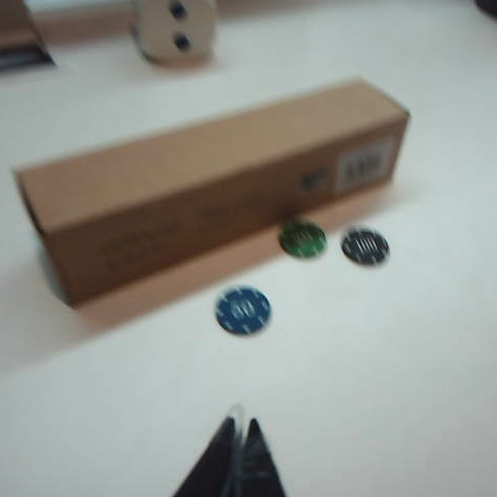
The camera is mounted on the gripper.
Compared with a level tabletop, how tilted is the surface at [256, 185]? Approx. 86 deg.
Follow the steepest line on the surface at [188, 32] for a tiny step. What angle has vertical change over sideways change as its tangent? Approx. 89 deg.
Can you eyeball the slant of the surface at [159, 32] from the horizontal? Approx. 89 deg.
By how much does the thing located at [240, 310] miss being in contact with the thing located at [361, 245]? Approx. 0.079 m.
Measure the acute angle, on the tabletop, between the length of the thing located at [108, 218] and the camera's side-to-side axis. Approx. 30 deg.
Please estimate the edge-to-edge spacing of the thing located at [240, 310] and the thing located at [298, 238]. Approx. 0.046 m.
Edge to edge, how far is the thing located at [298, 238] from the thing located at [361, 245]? Approx. 0.013 m.
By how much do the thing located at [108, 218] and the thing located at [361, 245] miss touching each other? Approx. 0.029 m.
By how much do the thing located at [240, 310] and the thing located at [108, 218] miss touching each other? Approx. 0.036 m.
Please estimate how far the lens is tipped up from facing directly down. Approx. 41 deg.
